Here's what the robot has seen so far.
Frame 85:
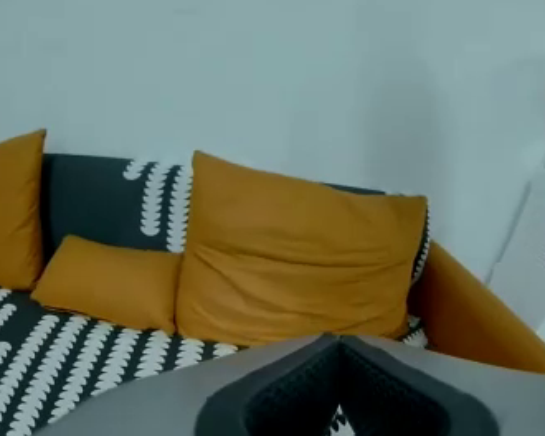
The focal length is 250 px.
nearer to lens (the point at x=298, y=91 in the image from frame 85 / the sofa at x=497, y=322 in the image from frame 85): sofa at x=497, y=322 in the image from frame 85
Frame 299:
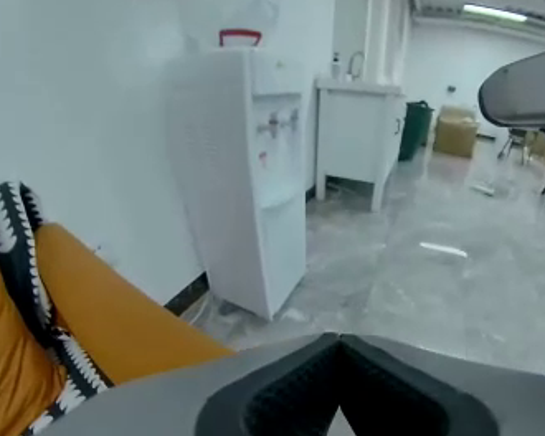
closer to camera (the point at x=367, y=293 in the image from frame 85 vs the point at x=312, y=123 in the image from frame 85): point at x=367, y=293 in the image from frame 85
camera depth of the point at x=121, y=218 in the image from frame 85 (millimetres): 581
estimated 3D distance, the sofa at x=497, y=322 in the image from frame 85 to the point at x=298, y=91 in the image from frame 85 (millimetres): 660
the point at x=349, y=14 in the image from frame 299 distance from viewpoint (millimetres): 1843
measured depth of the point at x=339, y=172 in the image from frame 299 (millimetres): 1586
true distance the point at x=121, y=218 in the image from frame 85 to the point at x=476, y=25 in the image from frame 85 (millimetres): 1050
